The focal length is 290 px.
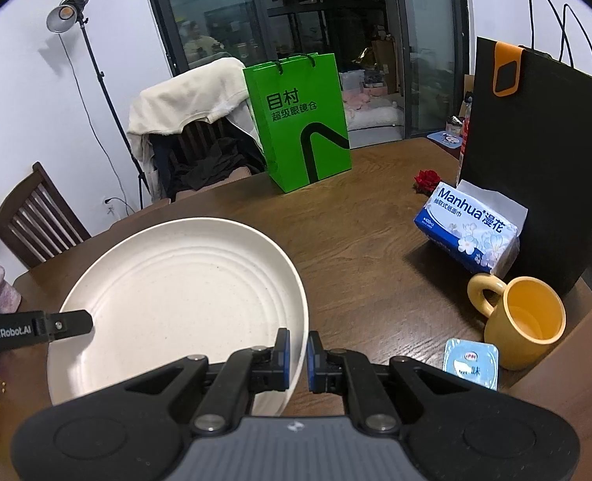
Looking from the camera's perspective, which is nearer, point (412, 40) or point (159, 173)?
point (159, 173)

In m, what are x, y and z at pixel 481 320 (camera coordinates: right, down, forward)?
(0.267, 0.108, 0.344)

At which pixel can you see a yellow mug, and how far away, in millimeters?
(525,321), 308 millimeters

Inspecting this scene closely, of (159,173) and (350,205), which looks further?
(159,173)

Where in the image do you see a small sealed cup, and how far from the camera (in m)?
(470, 362), 0.245 m

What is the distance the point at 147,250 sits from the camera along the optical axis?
216 millimetres

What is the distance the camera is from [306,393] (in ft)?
1.06

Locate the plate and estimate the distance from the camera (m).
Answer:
[179,295], 0.196 m

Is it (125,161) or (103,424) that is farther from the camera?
(125,161)

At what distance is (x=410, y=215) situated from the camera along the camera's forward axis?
0.53m

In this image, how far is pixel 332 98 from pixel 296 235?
30.7 cm

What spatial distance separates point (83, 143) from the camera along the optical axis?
1.31 m

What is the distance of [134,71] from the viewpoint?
139.3cm

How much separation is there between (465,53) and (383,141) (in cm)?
124.1

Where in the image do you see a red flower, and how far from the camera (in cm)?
(427,180), 56.3 cm

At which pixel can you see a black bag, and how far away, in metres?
[531,150], 0.286 metres

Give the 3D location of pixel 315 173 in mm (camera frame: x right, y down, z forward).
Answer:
(45, -154, 654)

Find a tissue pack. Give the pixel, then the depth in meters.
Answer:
(472, 231), 0.343 meters

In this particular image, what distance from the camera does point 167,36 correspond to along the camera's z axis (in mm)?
1424

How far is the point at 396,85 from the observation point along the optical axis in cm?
347.4

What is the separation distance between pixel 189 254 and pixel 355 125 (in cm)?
284.2

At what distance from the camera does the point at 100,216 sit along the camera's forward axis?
4.799 ft

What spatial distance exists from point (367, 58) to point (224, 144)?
10.469 feet
